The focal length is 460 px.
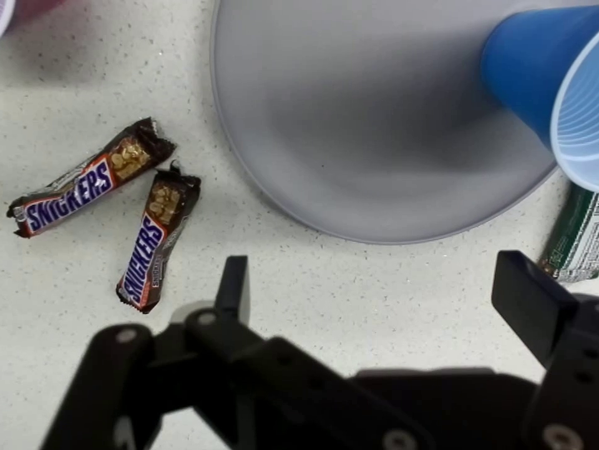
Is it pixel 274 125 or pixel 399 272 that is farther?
pixel 399 272

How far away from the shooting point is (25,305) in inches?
15.55

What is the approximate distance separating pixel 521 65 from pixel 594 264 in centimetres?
20.9

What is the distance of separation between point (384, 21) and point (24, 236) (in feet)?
0.965

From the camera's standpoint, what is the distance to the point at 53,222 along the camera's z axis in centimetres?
32.5

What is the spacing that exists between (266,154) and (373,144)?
0.079 m

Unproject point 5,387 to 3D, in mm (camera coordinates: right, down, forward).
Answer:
(-289, 159, 442)

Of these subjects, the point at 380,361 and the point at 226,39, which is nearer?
the point at 226,39

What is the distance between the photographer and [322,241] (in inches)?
14.85

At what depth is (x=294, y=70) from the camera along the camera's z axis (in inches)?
12.05

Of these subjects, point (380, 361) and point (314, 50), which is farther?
point (380, 361)

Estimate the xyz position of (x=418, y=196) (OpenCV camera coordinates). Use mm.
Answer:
(92, -22, 356)

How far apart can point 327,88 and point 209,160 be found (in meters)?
0.101

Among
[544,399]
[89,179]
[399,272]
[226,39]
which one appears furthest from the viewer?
[399,272]

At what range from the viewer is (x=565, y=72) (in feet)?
0.652

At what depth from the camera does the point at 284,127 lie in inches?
12.78

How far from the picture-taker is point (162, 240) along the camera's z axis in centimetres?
33.9

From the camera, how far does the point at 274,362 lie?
9.0 centimetres

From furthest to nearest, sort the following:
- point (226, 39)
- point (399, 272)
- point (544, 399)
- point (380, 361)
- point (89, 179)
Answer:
point (380, 361) → point (399, 272) → point (89, 179) → point (226, 39) → point (544, 399)

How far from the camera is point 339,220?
0.358 meters

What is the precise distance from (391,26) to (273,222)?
16.6 centimetres

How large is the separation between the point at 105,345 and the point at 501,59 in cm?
26.8

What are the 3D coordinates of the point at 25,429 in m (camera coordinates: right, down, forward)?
(-0.287, 0.213, 0.472)
